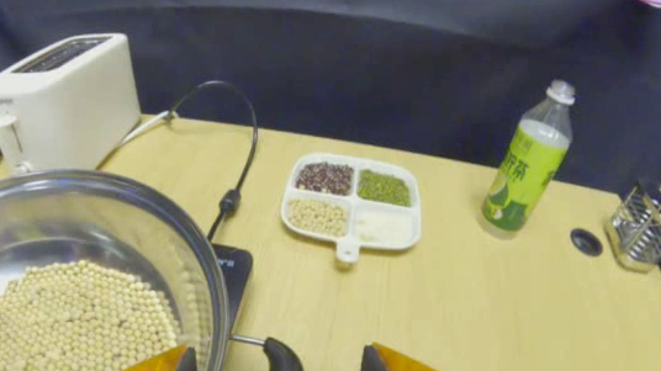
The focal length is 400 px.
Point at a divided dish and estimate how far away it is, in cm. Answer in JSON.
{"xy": [352, 201], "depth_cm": 44.8}
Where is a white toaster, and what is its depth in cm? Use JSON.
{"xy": [62, 100], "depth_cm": 38.3}
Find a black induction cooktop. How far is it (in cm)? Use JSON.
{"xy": [233, 266], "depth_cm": 32.6}
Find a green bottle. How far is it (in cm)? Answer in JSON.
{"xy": [527, 162], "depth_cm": 36.2}
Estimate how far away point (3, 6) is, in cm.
55.9
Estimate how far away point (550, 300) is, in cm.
35.2
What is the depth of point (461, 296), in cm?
36.3
